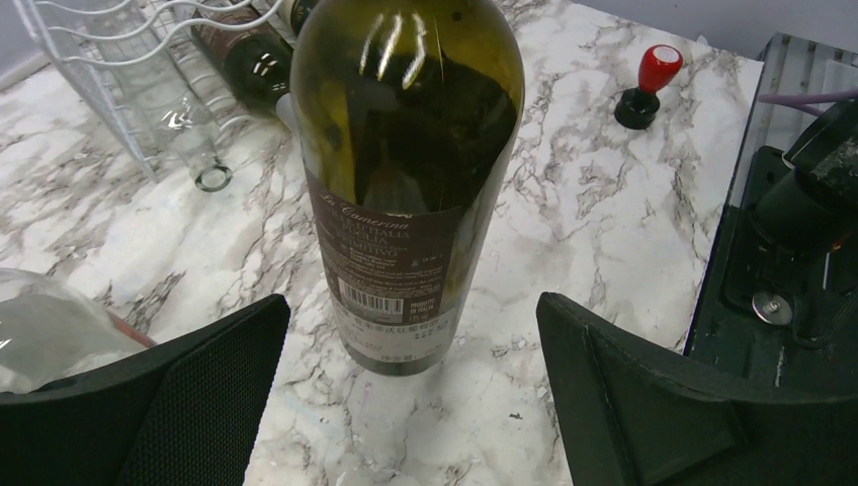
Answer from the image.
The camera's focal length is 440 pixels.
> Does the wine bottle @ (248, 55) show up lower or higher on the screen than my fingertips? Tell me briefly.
The wine bottle @ (248, 55) is higher in the picture.
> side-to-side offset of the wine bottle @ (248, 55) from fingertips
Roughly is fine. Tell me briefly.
For the wine bottle @ (248, 55): 16 centimeters left.
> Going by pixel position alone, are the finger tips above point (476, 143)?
No.
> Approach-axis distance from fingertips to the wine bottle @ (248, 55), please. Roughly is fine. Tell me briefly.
Looks like 30 centimeters.
